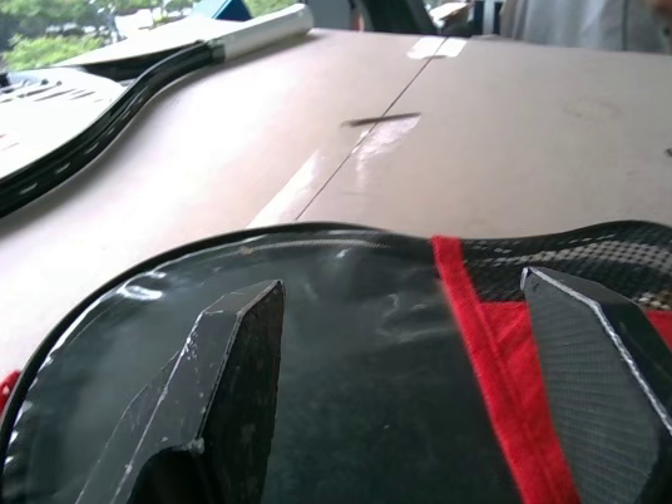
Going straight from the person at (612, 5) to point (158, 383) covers 98.1 centimetres.
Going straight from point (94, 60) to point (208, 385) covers 50.7 centimetres.
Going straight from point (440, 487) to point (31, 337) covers 17.0 centimetres.
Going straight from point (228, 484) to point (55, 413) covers 13.5 centimetres.
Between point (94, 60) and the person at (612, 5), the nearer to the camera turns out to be point (94, 60).
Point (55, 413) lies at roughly 16.8 centimetres from the camera.
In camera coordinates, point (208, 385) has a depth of 6.3 centimetres.
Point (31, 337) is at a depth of 20.3 centimetres.
